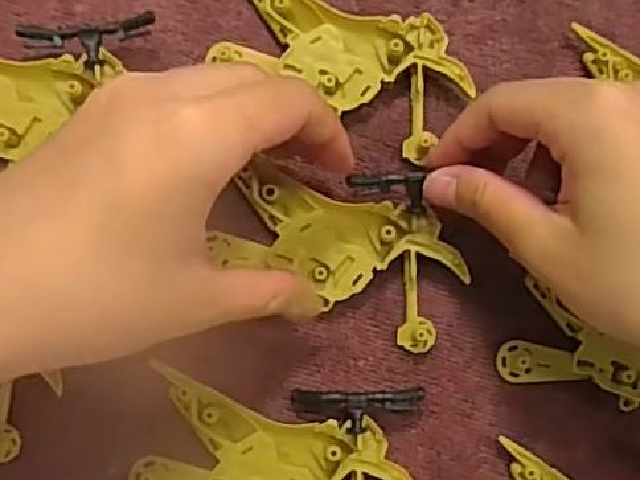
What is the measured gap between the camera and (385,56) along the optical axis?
297 mm

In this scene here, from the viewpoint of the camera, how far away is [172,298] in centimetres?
21.2

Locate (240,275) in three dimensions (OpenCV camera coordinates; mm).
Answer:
(-24, 12, 233)

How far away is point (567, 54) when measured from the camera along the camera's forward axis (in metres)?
0.306

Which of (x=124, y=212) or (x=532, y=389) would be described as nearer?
(x=124, y=212)

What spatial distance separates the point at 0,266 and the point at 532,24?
0.736 feet

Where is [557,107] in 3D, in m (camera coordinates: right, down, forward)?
(0.069, -0.038, 0.214)

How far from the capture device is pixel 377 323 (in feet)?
0.937

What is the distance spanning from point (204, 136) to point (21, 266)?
5.5 cm

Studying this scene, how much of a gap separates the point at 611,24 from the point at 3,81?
24.0 centimetres

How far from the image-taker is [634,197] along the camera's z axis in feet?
0.665

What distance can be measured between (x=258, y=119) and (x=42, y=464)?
15.4 cm

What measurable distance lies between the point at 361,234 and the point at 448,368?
6.2 cm

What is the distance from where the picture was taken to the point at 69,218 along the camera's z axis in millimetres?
192

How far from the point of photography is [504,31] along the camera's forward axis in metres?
0.306

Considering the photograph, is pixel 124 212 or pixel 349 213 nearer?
pixel 124 212

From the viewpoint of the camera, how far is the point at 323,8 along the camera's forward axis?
0.298m

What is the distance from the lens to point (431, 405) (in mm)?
282

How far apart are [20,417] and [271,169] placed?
128 millimetres

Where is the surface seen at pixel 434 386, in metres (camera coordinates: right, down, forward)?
(0.045, 0.057, 0.283)
